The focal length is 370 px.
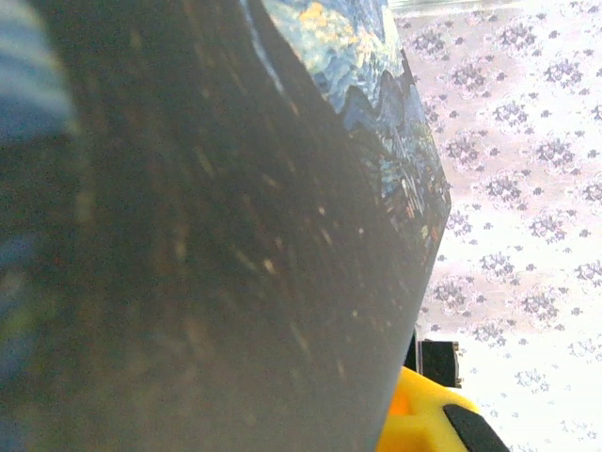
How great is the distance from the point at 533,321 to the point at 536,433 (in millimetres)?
173

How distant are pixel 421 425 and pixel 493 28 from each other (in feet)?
2.21

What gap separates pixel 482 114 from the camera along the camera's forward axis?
57.8 centimetres

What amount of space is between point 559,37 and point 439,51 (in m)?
0.17

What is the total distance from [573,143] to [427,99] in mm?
223

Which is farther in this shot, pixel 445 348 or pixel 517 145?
pixel 517 145

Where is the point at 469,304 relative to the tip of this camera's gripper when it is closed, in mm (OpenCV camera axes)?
(262, 90, 496)

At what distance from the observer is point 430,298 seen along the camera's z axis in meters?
0.61

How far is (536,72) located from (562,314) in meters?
0.37

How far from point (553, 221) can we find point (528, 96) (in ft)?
0.64

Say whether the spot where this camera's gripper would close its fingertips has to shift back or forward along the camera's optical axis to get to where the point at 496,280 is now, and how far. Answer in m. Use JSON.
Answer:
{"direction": "forward", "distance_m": 0.483}

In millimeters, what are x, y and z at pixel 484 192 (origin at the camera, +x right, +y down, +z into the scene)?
(283, -54, 579)

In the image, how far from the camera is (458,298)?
1.949 feet

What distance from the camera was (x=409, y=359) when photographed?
0.639 ft

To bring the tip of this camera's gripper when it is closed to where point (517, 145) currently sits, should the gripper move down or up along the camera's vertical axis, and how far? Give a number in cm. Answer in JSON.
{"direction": "up", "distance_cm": 16.0}

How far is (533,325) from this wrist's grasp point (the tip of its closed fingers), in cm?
59.4

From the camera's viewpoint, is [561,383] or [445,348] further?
[561,383]

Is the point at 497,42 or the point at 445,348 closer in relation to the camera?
the point at 445,348

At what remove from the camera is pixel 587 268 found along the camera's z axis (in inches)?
21.11

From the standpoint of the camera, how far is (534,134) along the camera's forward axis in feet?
1.82

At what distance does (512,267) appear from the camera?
0.57 metres

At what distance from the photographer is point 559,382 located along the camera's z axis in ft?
1.80

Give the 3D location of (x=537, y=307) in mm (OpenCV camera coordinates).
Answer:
(354, 123, 558)

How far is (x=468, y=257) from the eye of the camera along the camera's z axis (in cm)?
58.8

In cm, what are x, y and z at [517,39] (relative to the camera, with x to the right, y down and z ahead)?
(32.6, -28.8, 56.0)
